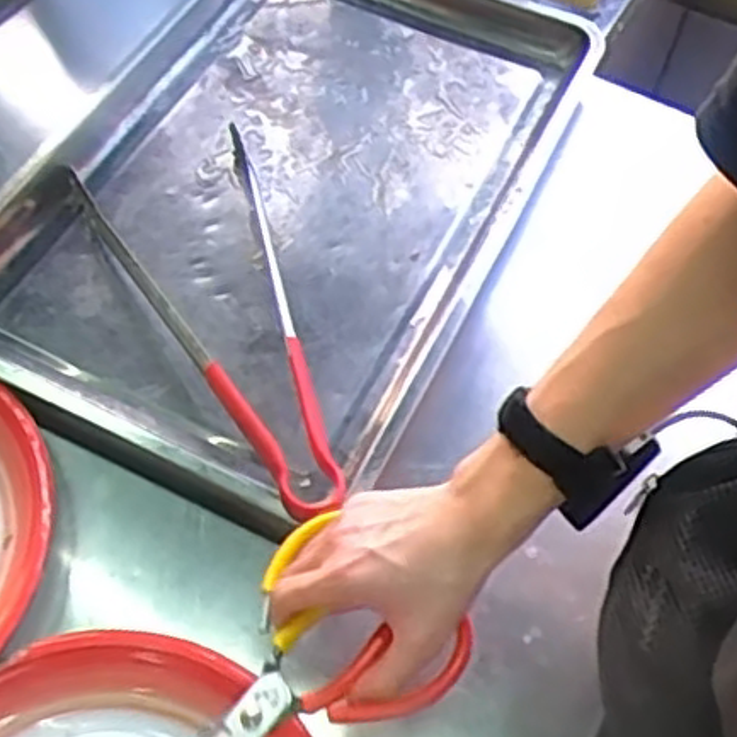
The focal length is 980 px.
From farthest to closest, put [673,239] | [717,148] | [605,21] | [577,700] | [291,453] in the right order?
1. [605,21]
2. [291,453]
3. [577,700]
4. [673,239]
5. [717,148]

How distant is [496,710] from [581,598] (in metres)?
0.099

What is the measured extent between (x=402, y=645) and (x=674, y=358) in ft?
0.712

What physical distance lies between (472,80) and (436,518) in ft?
1.765

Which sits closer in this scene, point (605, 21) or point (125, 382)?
point (125, 382)

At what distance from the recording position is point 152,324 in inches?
30.61

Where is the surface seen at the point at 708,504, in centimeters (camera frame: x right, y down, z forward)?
(16.6, 6.6, 48.7)

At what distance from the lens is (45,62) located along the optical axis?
40.15 inches

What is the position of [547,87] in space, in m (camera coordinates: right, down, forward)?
(0.171, -0.269, 0.940)

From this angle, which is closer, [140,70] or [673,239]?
[673,239]

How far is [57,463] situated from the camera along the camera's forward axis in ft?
2.347

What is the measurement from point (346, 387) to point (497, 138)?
29.9 centimetres

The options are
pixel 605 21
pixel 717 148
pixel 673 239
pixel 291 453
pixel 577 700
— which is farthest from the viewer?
pixel 605 21

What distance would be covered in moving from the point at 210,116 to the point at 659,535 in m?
0.583

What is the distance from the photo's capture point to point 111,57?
1080 mm

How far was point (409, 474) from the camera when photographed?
2.409 ft

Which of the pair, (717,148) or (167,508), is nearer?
(717,148)

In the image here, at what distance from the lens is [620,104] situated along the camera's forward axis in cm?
89.2

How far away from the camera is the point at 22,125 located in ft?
3.088

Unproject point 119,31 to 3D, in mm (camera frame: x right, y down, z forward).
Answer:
(-274, -371, 1068)

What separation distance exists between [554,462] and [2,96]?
688mm

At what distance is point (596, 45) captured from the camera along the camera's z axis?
934mm

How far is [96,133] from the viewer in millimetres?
857
